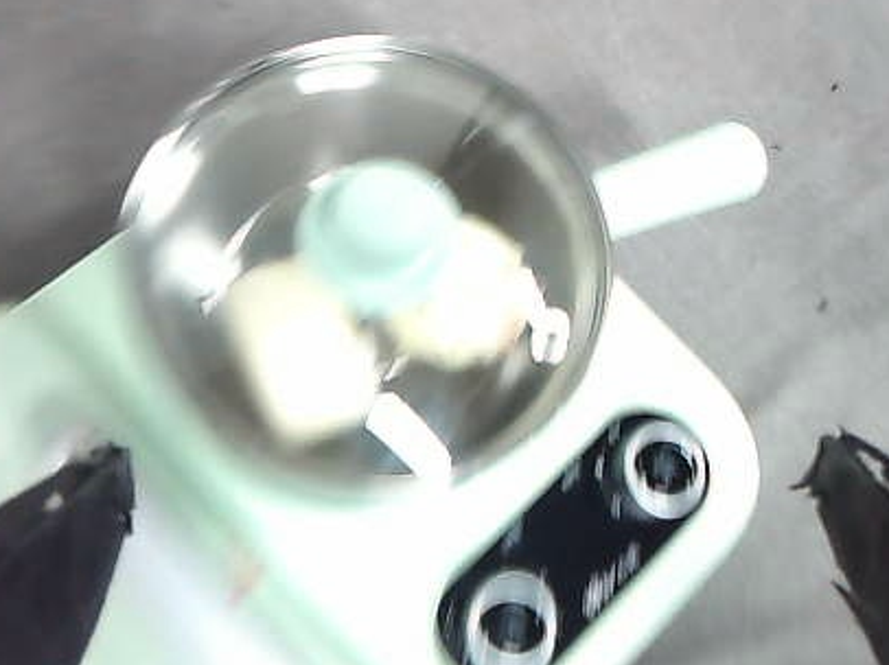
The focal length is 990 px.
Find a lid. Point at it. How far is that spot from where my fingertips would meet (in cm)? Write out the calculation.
Where the fingertips would meet: pixel (486, 471), depth ≈ 12.3 cm
Lid: pixel (366, 237), depth ≈ 28.5 cm
Forward = object depth - fingertip depth = 28.5 - 12.3 = 16.2 cm
Right of the fingertips ≈ -3.3 cm
Down from the fingertips ≈ -2.8 cm
Distance = sqrt(forward^2 + right^2 + down^2) = sqrt(16.2^2 + (-3.3)^2 + (-2.8)^2) = 16.8 cm
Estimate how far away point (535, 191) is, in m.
0.34
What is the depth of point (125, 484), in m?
0.13
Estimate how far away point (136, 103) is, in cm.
48.2
